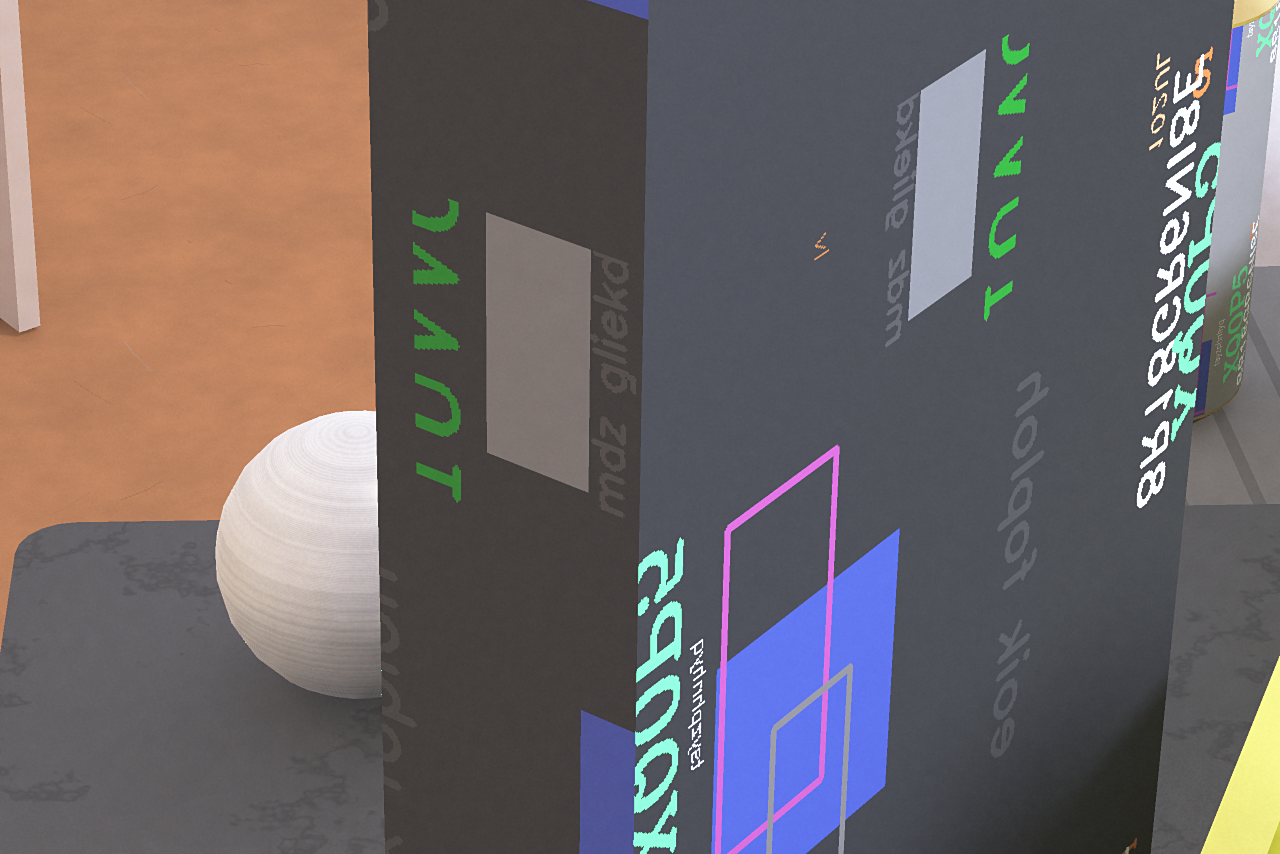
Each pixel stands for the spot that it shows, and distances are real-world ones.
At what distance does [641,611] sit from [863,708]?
0.091 metres

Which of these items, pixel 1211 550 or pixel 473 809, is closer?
pixel 473 809

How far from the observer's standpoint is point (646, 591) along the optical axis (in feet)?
2.157

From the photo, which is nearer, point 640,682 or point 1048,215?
point 640,682

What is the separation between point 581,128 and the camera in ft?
2.037

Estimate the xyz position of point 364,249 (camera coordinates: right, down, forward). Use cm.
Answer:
(-16.6, -10.7, 243.8)

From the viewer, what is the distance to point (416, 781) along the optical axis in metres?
0.708

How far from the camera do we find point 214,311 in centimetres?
236.9

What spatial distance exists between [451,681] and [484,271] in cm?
8.2

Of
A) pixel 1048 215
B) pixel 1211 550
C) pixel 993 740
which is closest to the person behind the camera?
pixel 1048 215

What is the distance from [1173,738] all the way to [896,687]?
0.211 m

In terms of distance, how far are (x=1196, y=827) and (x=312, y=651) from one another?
20.3cm

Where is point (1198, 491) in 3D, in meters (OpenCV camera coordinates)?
(0.143, 0.017, 1.040)

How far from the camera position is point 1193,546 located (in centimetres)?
101.2

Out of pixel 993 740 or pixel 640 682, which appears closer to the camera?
pixel 640 682

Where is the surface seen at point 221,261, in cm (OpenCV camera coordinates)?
(-25.0, -9.9, 242.2)

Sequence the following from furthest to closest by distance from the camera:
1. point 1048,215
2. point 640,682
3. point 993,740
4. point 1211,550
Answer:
point 1211,550
point 993,740
point 1048,215
point 640,682

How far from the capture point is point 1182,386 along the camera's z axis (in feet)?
2.657

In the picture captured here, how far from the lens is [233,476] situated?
87.01 inches

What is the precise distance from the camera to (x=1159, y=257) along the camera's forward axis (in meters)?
0.781

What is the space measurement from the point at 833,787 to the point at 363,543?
7.89 inches

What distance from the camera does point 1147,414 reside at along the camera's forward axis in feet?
2.625

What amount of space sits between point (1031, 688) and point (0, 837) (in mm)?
246
